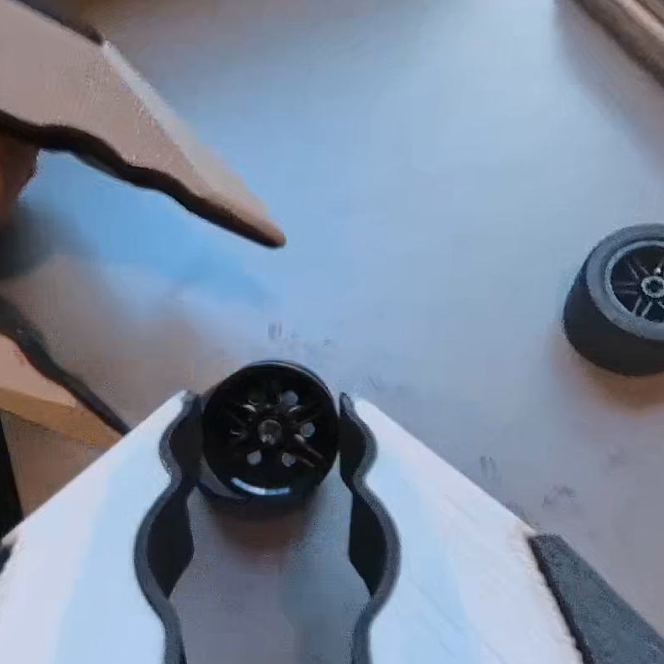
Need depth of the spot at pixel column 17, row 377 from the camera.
16.9 centimetres

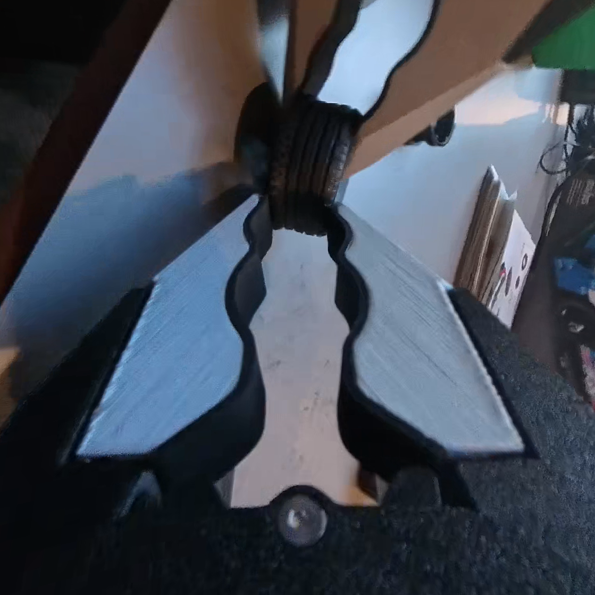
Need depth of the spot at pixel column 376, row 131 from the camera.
12.7 centimetres

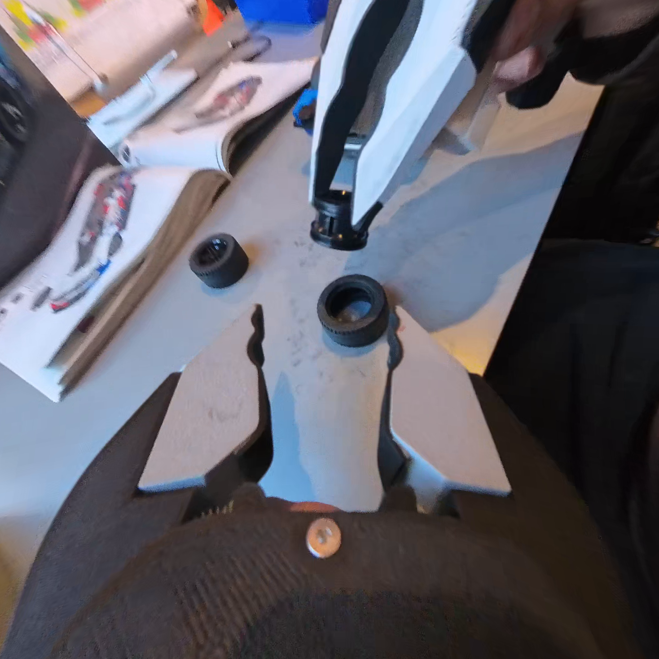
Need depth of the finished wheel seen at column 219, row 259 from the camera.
23.6 centimetres

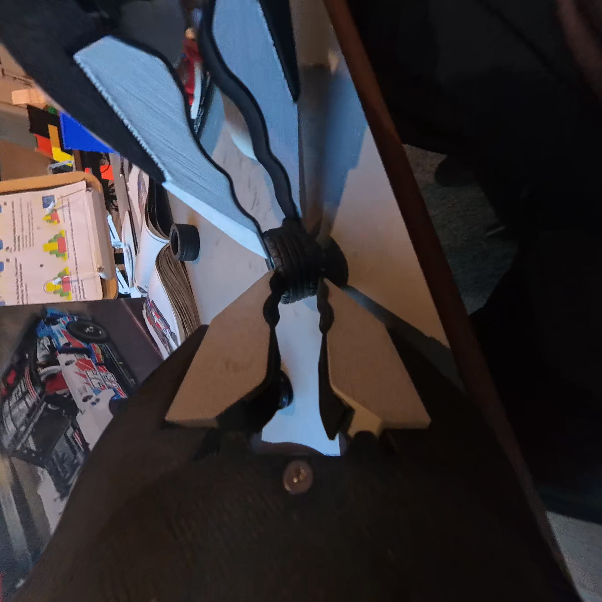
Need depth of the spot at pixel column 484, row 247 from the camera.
64.7 centimetres

